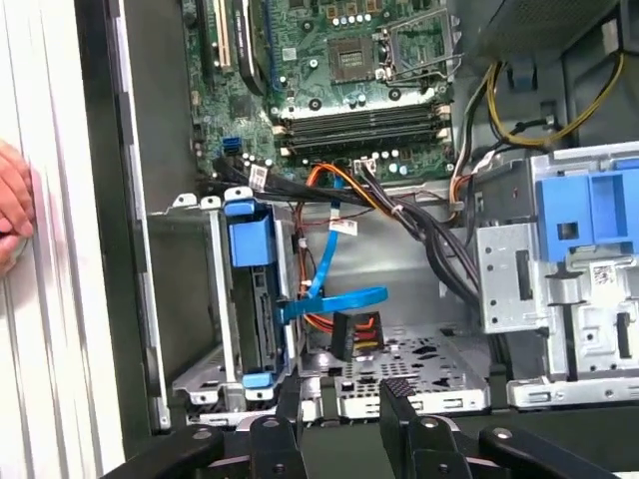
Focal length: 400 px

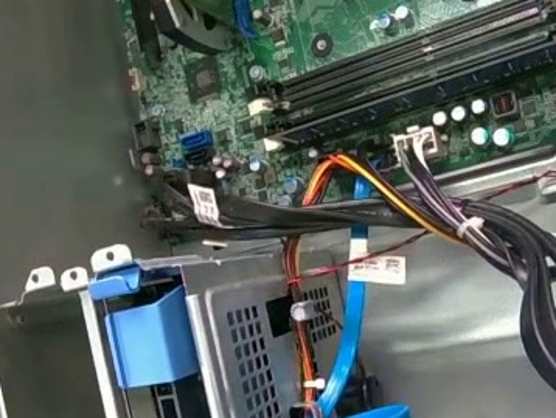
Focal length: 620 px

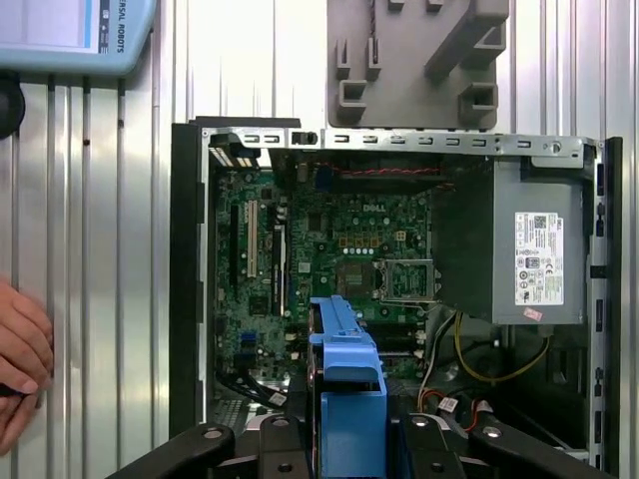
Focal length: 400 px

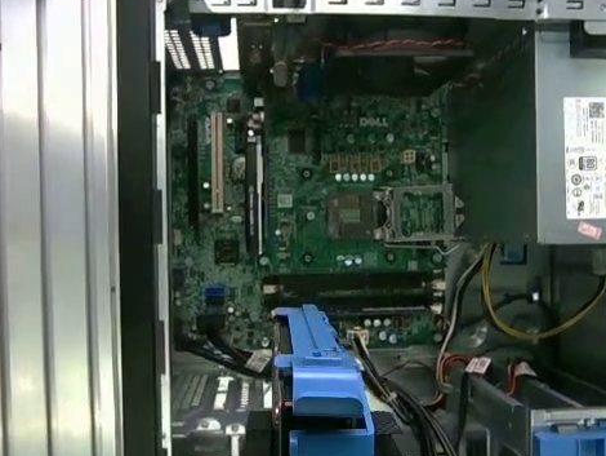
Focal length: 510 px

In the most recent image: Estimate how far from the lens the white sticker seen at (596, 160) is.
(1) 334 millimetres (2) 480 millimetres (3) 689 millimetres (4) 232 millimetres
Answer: (1) 334 millimetres
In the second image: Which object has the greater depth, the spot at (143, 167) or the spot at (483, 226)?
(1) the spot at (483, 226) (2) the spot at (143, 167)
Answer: (2) the spot at (143, 167)
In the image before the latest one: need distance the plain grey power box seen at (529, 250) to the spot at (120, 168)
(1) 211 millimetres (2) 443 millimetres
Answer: (2) 443 millimetres
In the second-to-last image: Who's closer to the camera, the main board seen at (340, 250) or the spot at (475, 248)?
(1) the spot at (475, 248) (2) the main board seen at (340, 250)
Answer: (1) the spot at (475, 248)
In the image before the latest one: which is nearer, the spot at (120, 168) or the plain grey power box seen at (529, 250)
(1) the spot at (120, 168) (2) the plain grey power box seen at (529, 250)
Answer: (2) the plain grey power box seen at (529, 250)
